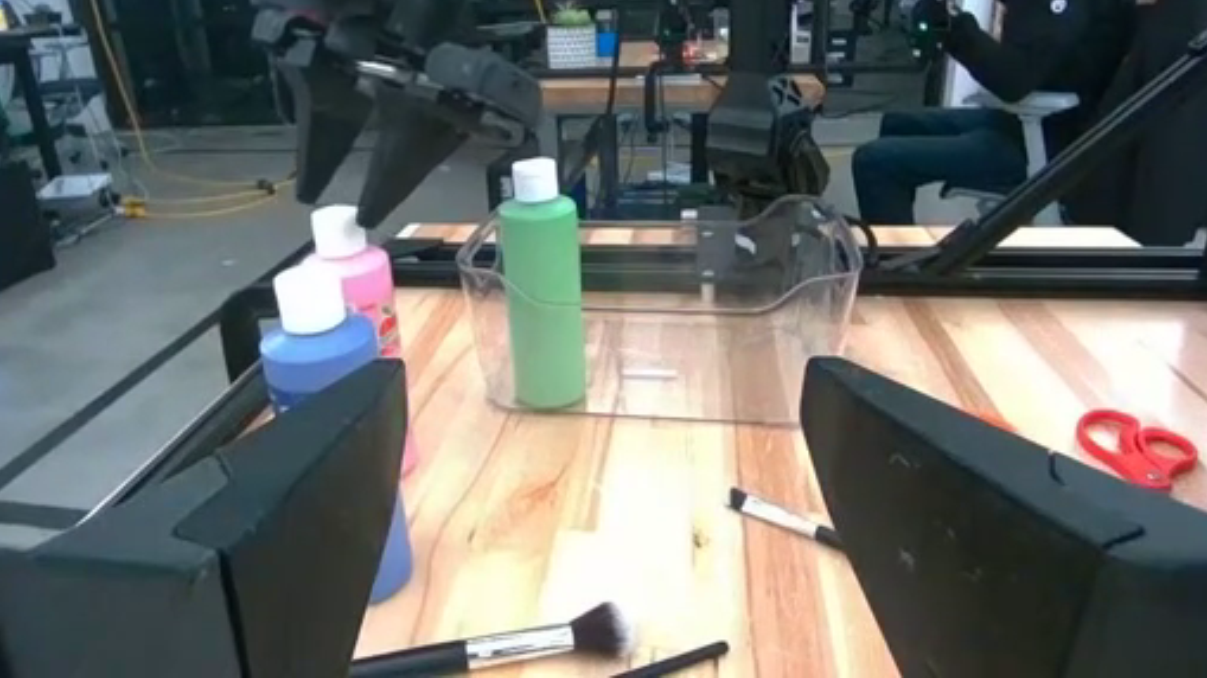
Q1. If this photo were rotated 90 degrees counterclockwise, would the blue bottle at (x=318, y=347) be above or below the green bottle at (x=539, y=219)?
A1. below

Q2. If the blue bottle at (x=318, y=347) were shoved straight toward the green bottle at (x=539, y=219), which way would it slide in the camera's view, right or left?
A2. right

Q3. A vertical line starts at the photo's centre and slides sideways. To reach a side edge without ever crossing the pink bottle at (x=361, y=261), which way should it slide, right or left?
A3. right

